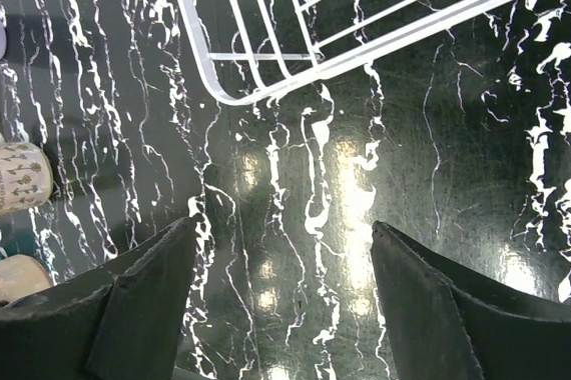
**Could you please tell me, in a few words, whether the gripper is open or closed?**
It is open.

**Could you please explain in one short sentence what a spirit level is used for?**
A spirit level is used to check whether a surface is perfectly horizontal or vertical.

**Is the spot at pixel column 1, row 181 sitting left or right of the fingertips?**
Left.

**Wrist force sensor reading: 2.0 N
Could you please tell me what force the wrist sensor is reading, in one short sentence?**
The wrist force sensor is reading 2.0 N.

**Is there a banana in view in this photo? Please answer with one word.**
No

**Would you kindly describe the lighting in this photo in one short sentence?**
Bright light reflects off the dark, shiny surface in several glaring spots.

